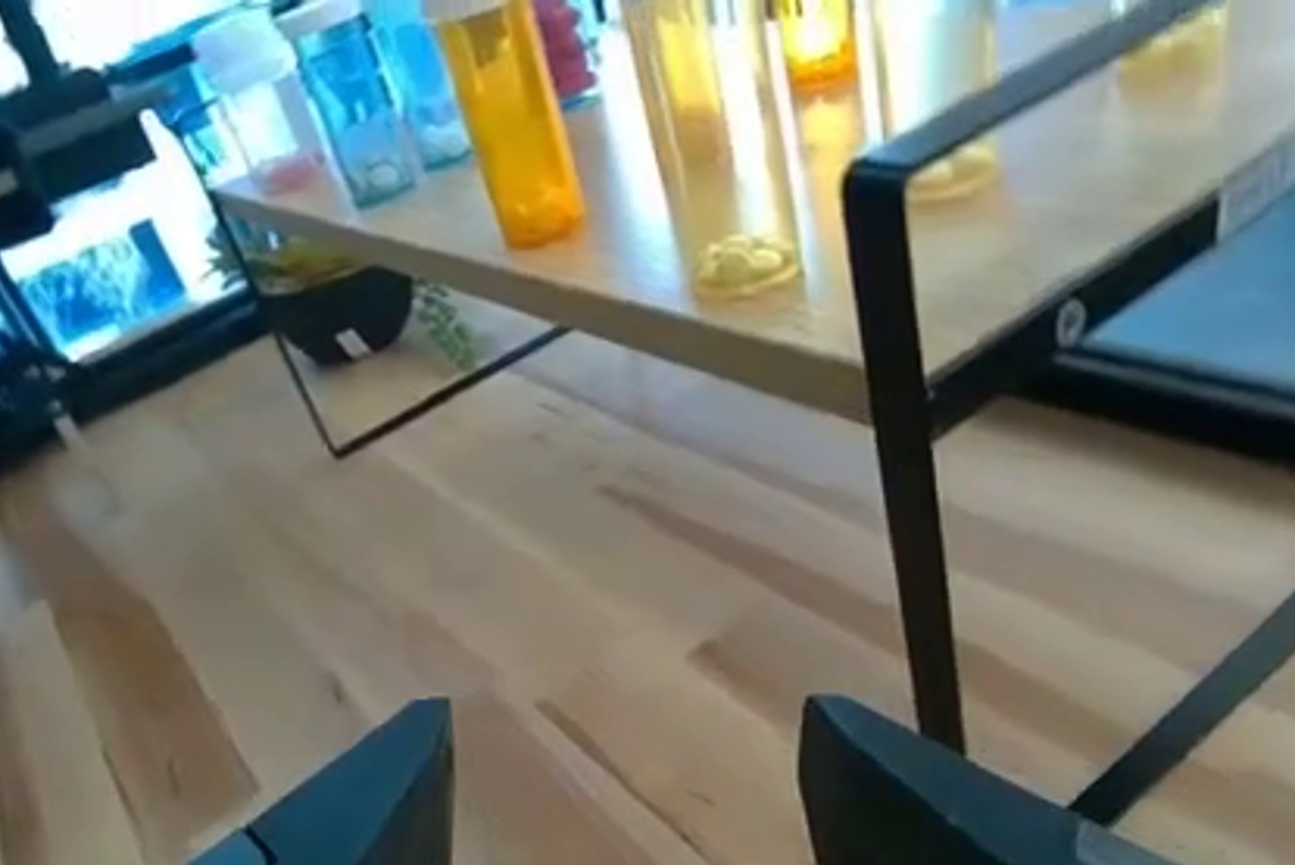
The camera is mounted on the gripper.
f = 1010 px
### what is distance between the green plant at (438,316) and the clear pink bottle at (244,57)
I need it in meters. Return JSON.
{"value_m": 0.260}

